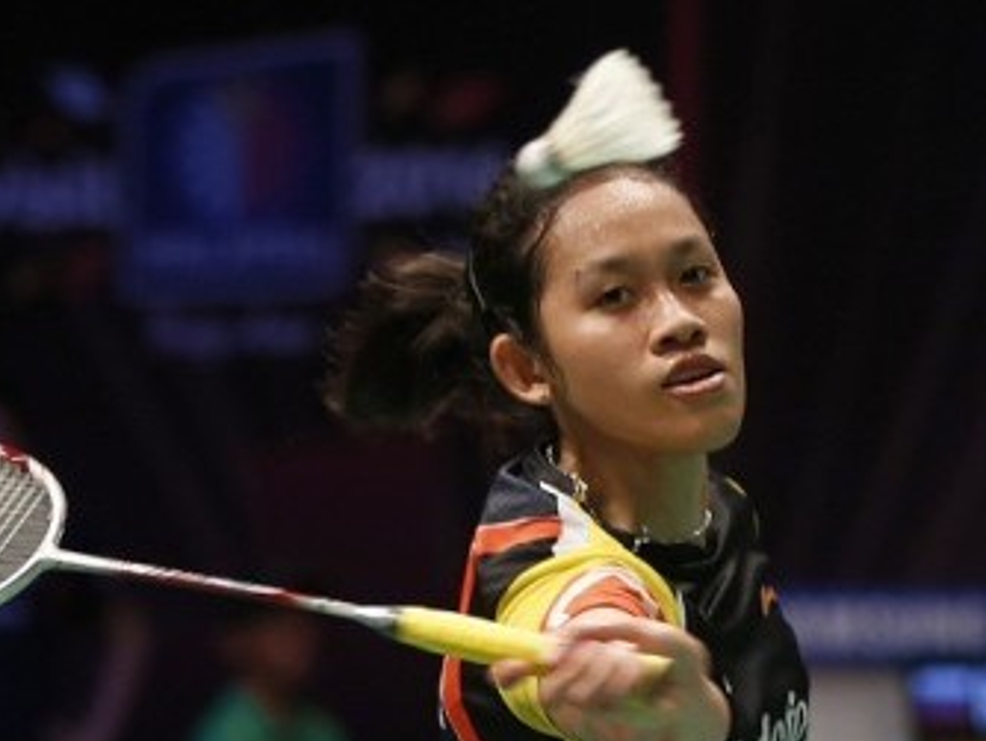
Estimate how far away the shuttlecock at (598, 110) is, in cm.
489.5
